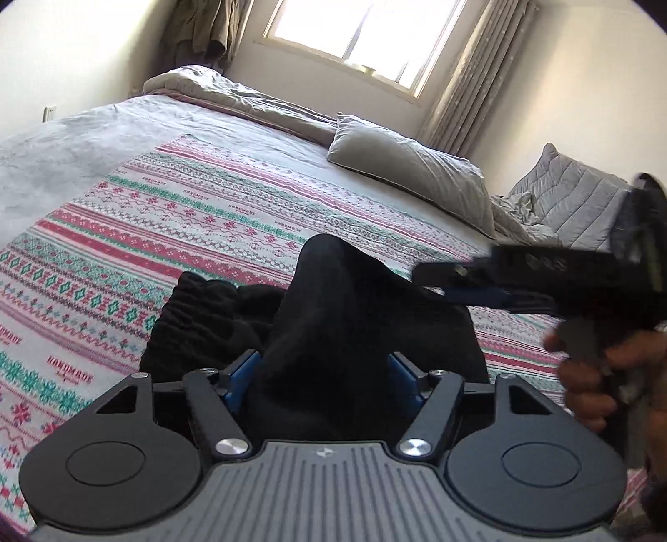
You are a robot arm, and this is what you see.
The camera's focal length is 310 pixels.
Would the grey pillow near column 405, row 171 be farther from the viewpoint than the patterned bedspread near column 175, row 216?
=> yes
What's the distance to pixel column 458, row 91 from the camera position? In mm, please. A rough figure will do.
=> ~2021 millimeters
Pixel column 513, row 60 vs pixel column 382, row 174: how much deeper into the scene is the first? In mm, please. A rough figure will do.
=> ~925 millimeters
Compared with pixel column 583, row 229, is pixel column 525, row 213 farther from the camera?
=> yes
what is distance of pixel column 85, row 247 to the camera
In mm, please. A rough figure will do.
=> ~247 millimeters
distance from camera to pixel column 423, row 135? In mm, please. A rough figure will do.
=> ~2300 millimeters
how far is the grey pillow near column 405, row 171 from the patterned bedspread near column 175, row 216 in real life
In mm, please. A rough figure will do.
=> ~777 millimeters
